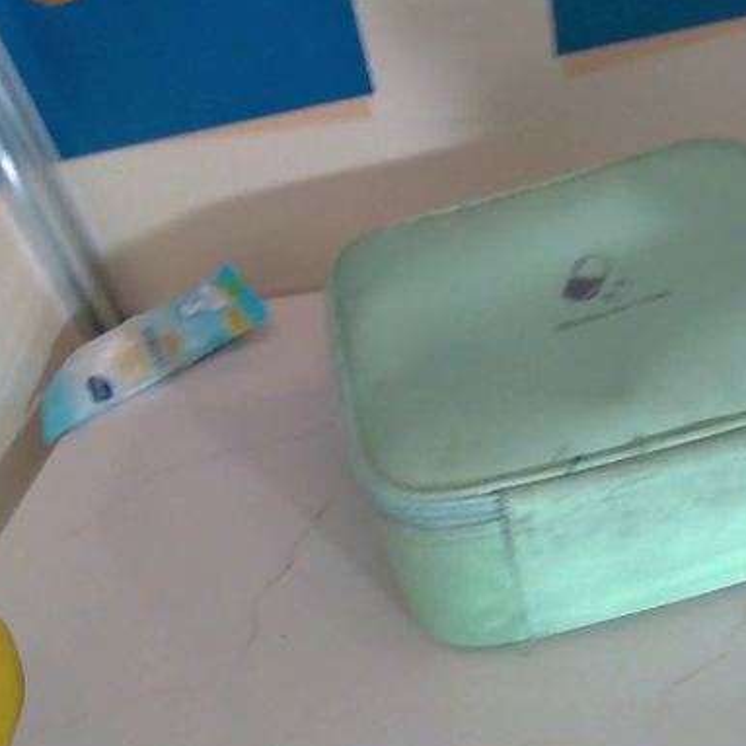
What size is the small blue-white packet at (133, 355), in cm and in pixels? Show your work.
Actual size ≈ 17.3 cm
Edge pixels: (40, 408), (251, 290)
Size in the image = √((251 − 40)² + (408 − 290)²) = 242 px
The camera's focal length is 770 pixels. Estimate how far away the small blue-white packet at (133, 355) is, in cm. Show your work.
Distance = focal length × actual size / size in the image = 770 × 17.3 / 242 = 55.0 cm
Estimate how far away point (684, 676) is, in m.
0.290
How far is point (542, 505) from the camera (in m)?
0.269
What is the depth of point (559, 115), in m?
0.529
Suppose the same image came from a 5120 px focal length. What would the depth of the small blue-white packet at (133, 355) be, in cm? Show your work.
Distance = focal length × actual size / size in the image = 5120 × 17.3 / 242 = 366.0 cm
